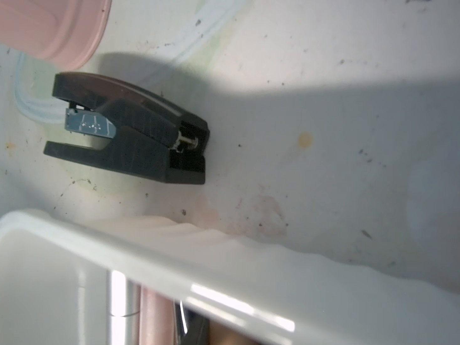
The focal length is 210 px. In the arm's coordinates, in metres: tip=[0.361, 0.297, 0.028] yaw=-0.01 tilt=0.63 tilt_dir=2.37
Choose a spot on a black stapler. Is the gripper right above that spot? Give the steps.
Black stapler: pixel (159, 137)
Spot straight below the gripper: (244, 299)
Error right in the image ≈ -0.030 m
Error up in the image ≈ 0.075 m
Image right, in the arm's axes = (cos(yaw), sin(yaw)) = (cos(-0.01), sin(-0.01)) = (1.000, -0.010)
Image up, in the arm's axes = (-sin(yaw), cos(yaw)) = (0.010, 1.000)
Move = error right × image right + error up × image up = -0.030 × (1.000, -0.010) + 0.075 × (0.010, 1.000) = (-0.029, 0.075) m
Target = tip + move = (0.361, 0.297) + (-0.029, 0.075) = (0.332, 0.372) m
Length of the move = √((-0.029)² + 0.075²) = 0.080 m
Lined up (within 0.02 m)? 0.080 ≥ 0.02, so no
